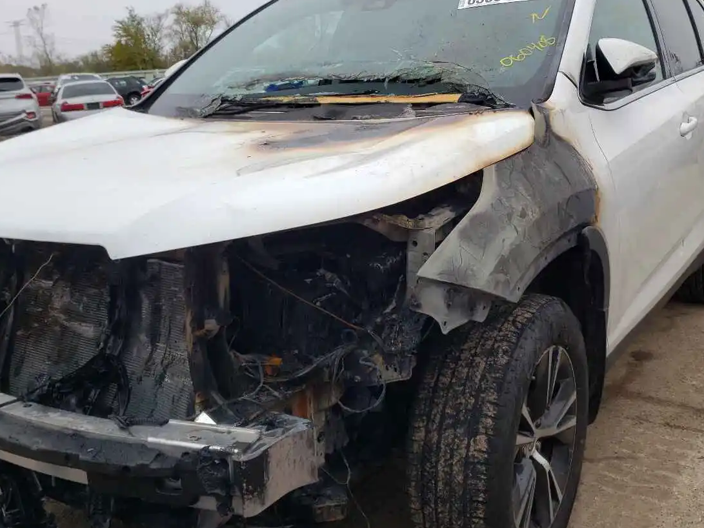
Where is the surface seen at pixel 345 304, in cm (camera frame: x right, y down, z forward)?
(-2, 11, 209)

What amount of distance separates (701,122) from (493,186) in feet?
6.69

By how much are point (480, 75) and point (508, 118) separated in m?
0.41

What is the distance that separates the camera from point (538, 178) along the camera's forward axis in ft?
7.61

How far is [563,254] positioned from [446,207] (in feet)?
2.02

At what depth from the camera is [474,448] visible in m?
2.05

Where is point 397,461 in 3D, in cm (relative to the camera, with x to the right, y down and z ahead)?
(17, 75, 295)

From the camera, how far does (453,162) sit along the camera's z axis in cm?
206

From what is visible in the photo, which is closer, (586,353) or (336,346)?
(336,346)

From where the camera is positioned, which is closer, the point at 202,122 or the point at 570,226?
the point at 570,226

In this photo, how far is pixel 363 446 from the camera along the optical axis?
230 cm

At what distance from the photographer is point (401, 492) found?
9.77ft

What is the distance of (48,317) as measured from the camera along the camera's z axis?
7.27 feet

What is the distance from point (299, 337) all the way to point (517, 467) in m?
0.76

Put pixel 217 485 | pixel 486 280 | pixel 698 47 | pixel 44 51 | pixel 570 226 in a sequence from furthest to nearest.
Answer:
pixel 44 51
pixel 698 47
pixel 570 226
pixel 486 280
pixel 217 485

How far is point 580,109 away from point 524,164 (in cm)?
51

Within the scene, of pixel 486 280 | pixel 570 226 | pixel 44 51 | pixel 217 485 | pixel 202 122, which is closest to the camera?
pixel 217 485

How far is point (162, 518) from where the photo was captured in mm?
1828

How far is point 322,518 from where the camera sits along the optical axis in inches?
78.4

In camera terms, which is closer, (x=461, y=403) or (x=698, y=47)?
(x=461, y=403)

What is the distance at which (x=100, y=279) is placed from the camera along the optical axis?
2156 mm

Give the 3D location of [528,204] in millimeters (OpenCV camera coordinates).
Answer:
(491, -163, 2201)

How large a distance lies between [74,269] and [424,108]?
121 cm
